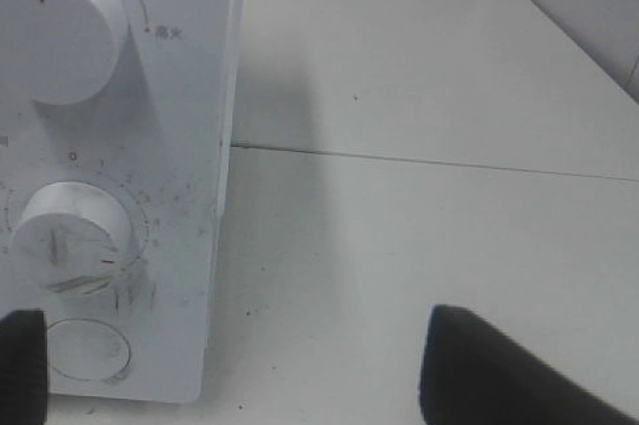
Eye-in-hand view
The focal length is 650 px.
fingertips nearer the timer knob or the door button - the timer knob
